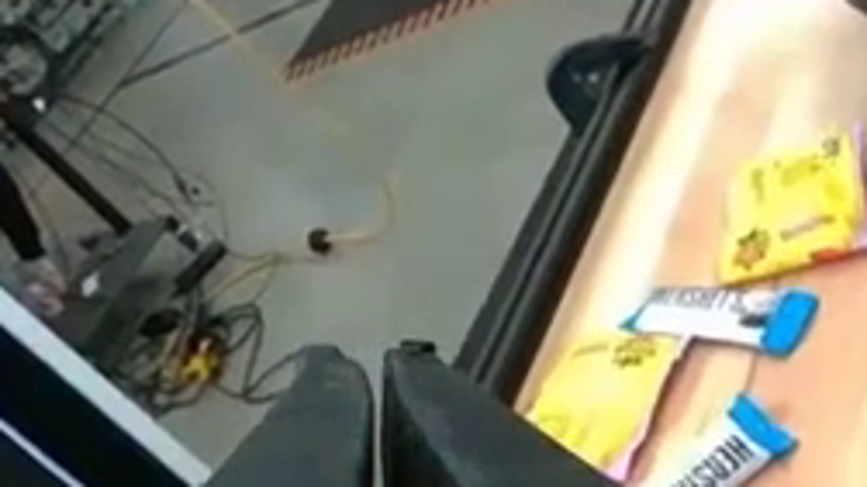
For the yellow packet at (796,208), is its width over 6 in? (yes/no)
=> No
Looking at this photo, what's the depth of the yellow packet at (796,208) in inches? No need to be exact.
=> 21 in
